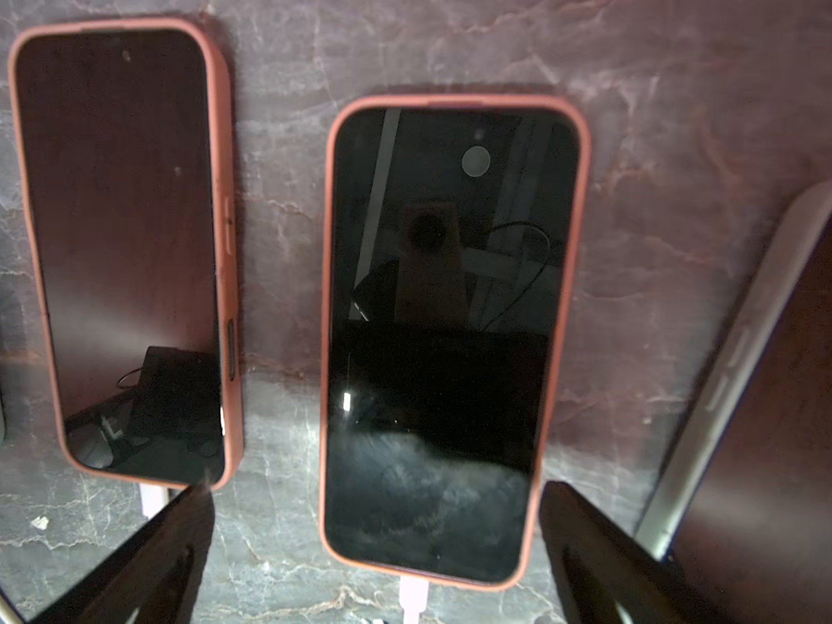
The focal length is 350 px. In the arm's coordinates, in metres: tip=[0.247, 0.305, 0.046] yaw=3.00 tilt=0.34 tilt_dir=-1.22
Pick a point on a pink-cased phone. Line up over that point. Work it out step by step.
Pink-cased phone: at (448, 100)
Going straight down, the gripper lands at: (387, 446)
Error right in the image ≈ 0.016 m
Error up in the image ≈ 0.104 m
Image right, in the arm's axes = (cos(yaw), sin(yaw)) = (cos(3.00), sin(3.00)) = (-0.990, 0.141)
Image up, in the arm's axes = (-sin(yaw), cos(yaw)) = (-0.141, -0.990)
Move = error right × image right + error up × image up = 0.016 × (-0.990, 0.141) + 0.104 × (-0.141, -0.990) = (-0.031, -0.101) m
Target = tip + move = (0.247, 0.305) + (-0.031, -0.101) = (0.216, 0.204) m
Distance to move = √((-0.031)² + (-0.101)²) = 0.106 m
Lined up to begin with (within 0.02 m)? 0.106 ≥ 0.02, so no
